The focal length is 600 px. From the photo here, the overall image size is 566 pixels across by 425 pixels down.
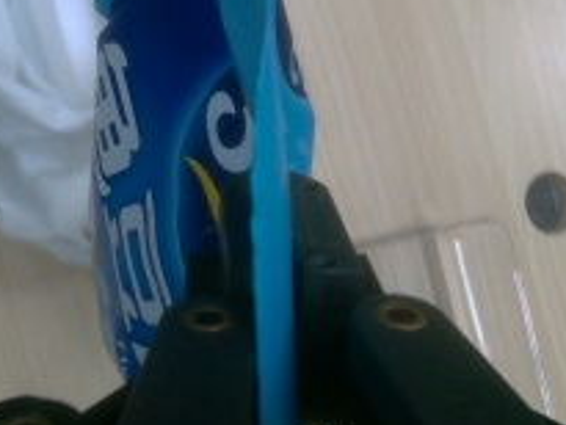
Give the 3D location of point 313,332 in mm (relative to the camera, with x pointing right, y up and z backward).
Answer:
(4, -16, -80)

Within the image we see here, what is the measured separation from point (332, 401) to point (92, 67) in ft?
1.153

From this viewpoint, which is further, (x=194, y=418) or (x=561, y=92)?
(x=561, y=92)

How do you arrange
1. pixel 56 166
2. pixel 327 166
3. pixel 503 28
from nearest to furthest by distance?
1. pixel 56 166
2. pixel 327 166
3. pixel 503 28

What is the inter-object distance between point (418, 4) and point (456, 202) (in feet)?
0.508

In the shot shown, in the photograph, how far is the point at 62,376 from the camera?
381 mm

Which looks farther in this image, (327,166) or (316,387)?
(327,166)

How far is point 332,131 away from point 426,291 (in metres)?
0.137

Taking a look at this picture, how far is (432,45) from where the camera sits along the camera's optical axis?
0.469 meters

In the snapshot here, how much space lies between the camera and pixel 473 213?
1.564 feet

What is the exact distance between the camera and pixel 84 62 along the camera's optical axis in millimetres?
382

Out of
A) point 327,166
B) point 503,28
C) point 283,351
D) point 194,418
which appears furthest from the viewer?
point 503,28

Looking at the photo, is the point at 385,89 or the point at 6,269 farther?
the point at 385,89

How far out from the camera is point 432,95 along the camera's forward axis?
1.536 feet

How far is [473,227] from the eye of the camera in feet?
1.563

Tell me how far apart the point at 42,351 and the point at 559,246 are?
1.291 feet

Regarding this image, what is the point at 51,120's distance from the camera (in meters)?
0.322

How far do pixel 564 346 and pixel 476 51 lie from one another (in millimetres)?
239

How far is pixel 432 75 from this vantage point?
0.469 meters

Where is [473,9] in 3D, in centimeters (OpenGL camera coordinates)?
(14.8, 16.0, -48.1)

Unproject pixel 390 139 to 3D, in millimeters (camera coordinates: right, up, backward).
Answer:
(78, 55, -457)

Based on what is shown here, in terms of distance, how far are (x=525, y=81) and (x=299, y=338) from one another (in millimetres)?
470

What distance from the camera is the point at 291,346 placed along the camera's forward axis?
8.0 cm
